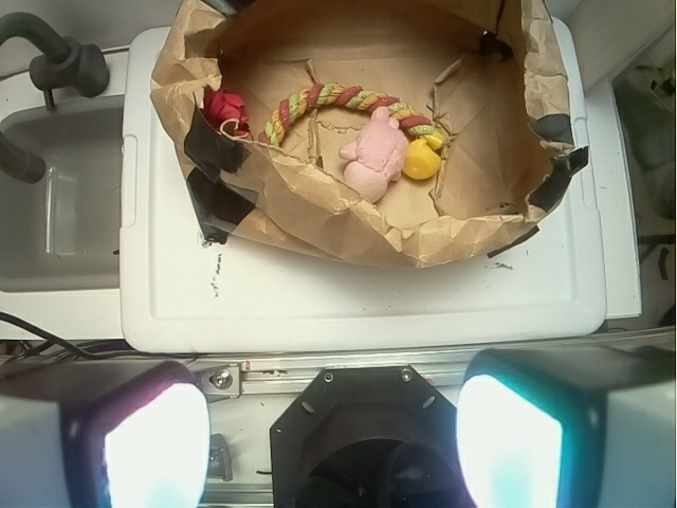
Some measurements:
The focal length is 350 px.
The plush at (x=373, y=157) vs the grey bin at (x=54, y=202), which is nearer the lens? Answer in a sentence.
I'd say the plush.

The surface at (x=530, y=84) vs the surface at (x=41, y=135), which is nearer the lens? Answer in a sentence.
I'd say the surface at (x=530, y=84).

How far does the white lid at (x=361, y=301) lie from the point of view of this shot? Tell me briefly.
0.290 m.

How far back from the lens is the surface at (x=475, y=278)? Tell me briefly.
0.289 m or so.

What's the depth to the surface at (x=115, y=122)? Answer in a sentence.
I'd estimate 0.315 m.

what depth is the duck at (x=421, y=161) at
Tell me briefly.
Roughly 0.276 m.

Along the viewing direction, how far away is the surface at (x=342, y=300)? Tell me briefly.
Roughly 0.290 m from the viewpoint.

